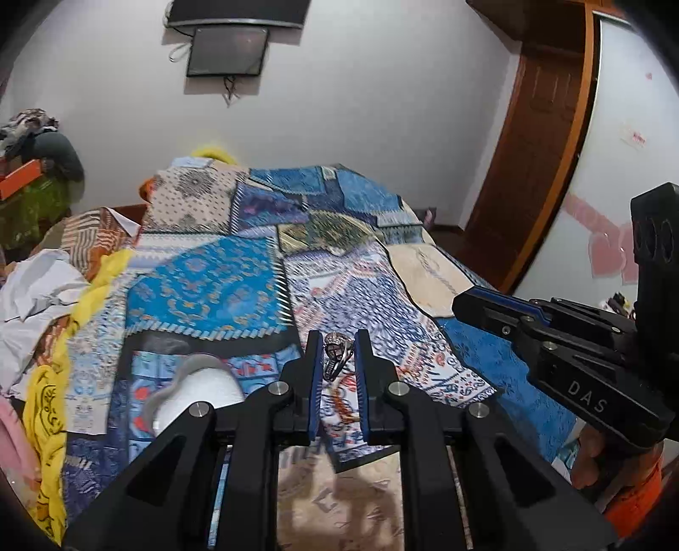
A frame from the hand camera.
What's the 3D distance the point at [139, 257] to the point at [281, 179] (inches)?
19.6 in.
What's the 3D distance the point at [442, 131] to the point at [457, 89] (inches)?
14.8 in.
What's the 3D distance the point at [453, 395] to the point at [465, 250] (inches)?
84.6 in.
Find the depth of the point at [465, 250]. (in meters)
2.094 m.
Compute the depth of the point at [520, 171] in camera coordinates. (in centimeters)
151.4 cm.
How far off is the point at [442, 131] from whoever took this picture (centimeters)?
160.6 cm.
